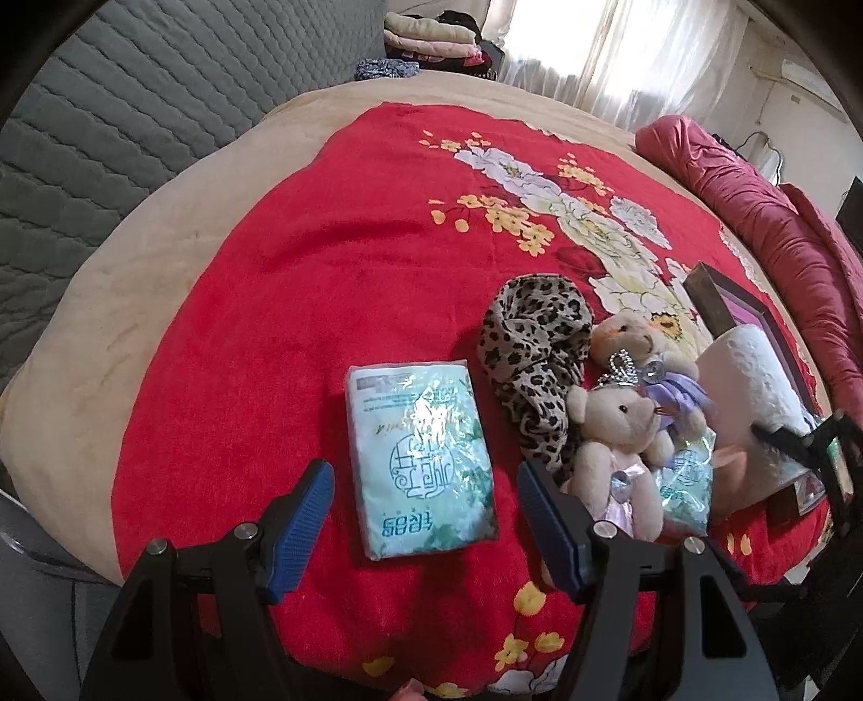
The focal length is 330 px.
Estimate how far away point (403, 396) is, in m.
0.128
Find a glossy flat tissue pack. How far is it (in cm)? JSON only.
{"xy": [422, 459], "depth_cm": 11.8}
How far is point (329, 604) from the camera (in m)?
0.109
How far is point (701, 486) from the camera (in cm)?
13.5
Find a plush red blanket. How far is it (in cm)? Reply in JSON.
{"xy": [324, 269], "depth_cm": 20.2}
